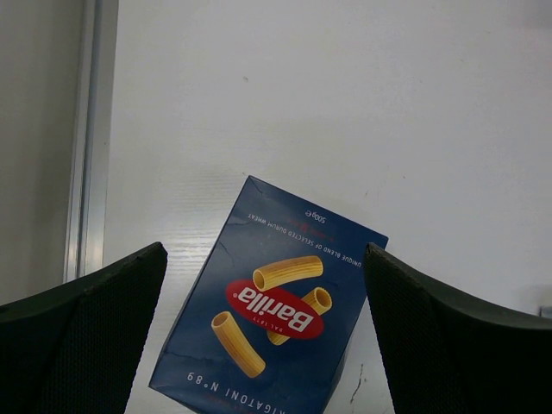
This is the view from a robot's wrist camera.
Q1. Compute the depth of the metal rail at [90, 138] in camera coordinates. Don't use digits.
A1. Fifteen inches.

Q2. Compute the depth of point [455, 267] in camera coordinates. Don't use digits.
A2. Fifteen inches.

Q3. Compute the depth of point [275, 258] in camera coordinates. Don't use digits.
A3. Eleven inches.

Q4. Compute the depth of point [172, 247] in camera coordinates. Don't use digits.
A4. Fourteen inches.

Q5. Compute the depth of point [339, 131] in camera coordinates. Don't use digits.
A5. Sixteen inches.

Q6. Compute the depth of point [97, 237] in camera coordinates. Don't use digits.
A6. Fourteen inches.

